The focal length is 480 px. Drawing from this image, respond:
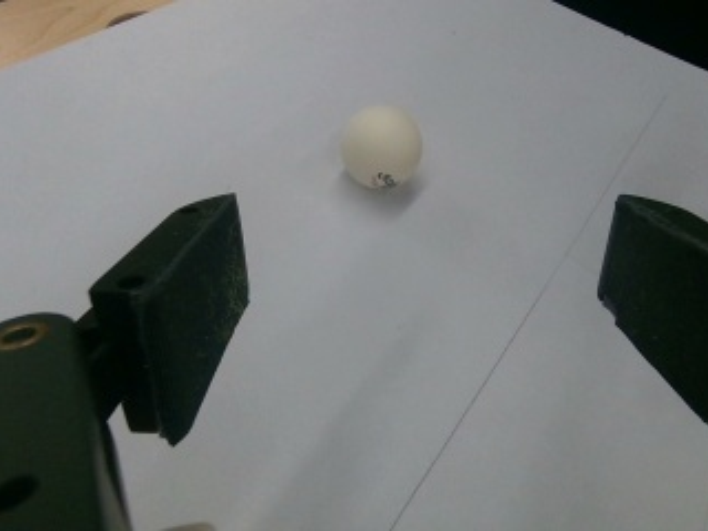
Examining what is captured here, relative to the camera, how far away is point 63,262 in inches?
8.19

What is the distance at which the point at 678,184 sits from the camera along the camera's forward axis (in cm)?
27.1

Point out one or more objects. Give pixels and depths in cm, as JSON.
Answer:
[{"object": "ball", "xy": [381, 144], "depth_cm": 21.7}]

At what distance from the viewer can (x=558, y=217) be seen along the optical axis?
247mm

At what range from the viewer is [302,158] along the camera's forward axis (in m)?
0.26

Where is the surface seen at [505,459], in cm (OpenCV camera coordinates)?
(5.6, 7.2, 17.3)

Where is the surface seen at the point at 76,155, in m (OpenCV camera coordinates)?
(-0.135, -0.053, 0.244)

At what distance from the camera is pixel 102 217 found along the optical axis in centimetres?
22.3

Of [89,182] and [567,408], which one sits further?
[89,182]

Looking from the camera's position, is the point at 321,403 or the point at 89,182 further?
the point at 89,182

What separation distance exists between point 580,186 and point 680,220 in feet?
0.63

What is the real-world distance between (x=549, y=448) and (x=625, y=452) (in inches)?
1.21

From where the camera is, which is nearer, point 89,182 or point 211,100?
point 89,182

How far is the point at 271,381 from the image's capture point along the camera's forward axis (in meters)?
0.18

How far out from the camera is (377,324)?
20.2cm

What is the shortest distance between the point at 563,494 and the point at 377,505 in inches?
2.67

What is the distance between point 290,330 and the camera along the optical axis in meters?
0.20

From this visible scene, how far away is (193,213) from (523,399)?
149 millimetres
